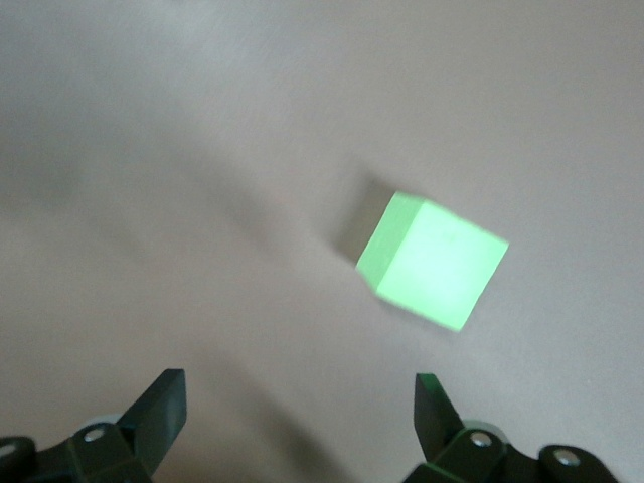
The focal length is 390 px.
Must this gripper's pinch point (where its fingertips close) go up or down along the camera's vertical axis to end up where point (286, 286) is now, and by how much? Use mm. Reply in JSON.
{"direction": "up", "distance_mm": 33}

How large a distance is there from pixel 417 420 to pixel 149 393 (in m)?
0.097

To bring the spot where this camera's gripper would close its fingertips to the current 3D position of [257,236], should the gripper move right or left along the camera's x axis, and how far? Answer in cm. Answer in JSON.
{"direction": "left", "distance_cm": 3.7}

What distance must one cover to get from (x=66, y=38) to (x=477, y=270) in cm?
28.7

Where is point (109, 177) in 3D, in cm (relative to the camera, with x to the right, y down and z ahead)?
(-14.3, -4.5, 25.6)

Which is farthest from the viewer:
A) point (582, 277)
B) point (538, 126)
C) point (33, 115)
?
point (582, 277)

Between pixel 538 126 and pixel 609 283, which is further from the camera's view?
pixel 609 283

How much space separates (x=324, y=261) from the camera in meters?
0.281

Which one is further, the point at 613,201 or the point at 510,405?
the point at 510,405

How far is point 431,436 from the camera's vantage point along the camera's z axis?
0.412 ft

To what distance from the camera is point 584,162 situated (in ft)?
0.939

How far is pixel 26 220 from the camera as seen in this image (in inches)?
10.06

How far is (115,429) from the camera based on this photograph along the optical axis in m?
0.108

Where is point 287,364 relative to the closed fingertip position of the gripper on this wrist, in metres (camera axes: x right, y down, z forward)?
(-0.018, 0.027, 0.128)

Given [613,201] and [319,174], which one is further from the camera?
[613,201]

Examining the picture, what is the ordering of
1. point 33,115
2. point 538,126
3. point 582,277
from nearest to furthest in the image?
point 33,115 < point 538,126 < point 582,277

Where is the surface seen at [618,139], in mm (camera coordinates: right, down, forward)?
(217, -79, 286)

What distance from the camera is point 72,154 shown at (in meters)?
0.251

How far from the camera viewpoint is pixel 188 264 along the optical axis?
27.1 centimetres

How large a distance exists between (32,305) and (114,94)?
15.5cm

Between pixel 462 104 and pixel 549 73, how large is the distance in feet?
0.218

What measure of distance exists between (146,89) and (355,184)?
0.491ft

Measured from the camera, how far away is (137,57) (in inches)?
9.62

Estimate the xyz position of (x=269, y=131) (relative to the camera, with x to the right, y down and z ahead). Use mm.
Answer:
(-37, -77, 261)

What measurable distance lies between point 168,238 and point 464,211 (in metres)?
0.211

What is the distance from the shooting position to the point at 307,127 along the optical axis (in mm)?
262

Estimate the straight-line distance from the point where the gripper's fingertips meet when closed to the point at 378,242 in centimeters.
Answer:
12.6
